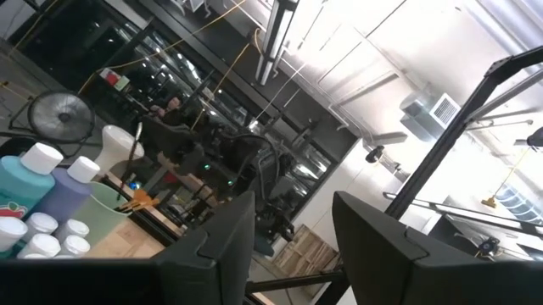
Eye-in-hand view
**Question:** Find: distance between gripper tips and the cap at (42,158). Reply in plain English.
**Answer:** My estimate: 29.4 centimeters.

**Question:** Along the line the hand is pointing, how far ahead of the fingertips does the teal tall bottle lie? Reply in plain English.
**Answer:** Around 14.4 centimeters forward.

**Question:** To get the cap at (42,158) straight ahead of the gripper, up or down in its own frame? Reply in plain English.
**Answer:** Move the gripper down.

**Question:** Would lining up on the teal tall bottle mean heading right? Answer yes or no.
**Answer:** no

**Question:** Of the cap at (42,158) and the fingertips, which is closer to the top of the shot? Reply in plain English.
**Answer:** The cap at (42,158) is nearer the top of the shot than the fingertips.

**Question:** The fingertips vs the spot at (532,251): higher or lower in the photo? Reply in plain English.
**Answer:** In the photo, the fingertips appear higher than the spot at (532,251).

